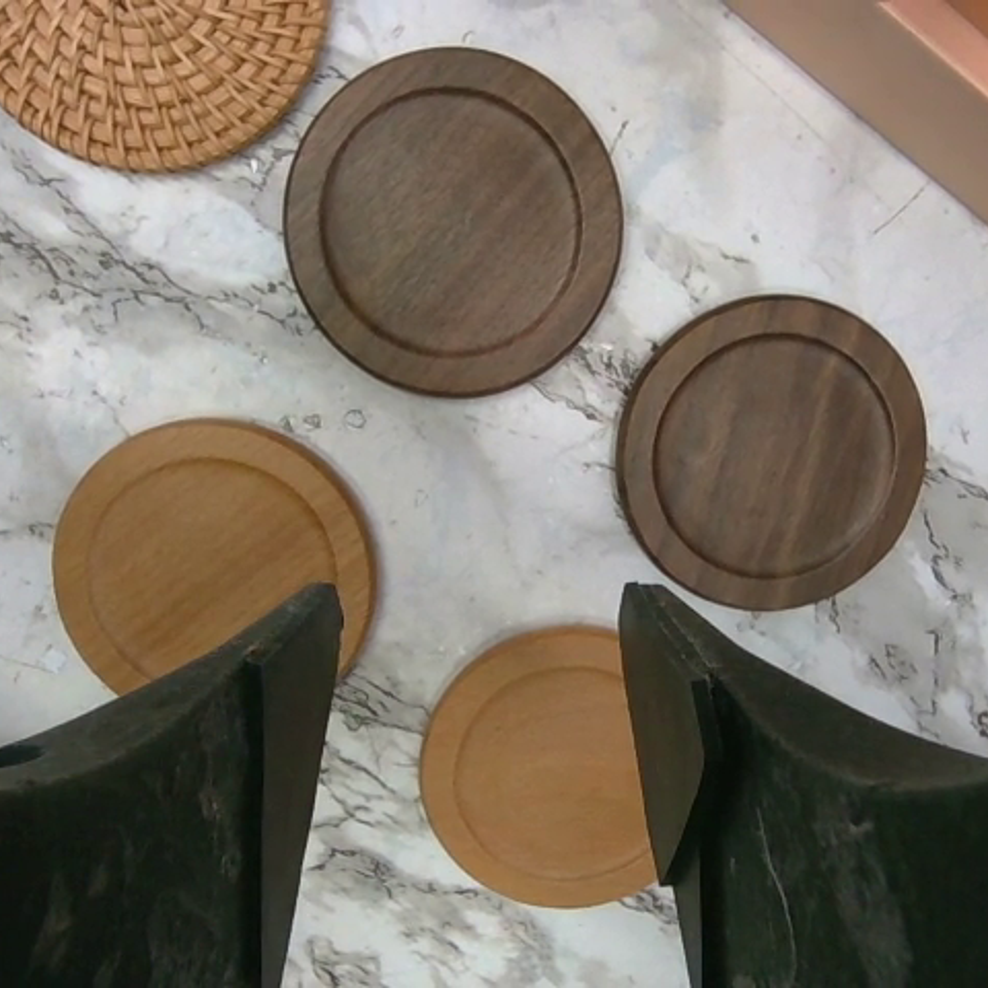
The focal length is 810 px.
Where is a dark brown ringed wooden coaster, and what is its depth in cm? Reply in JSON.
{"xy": [770, 437], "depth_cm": 22.8}
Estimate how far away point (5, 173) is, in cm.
21.2
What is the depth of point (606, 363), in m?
0.228
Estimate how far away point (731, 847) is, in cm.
8.0
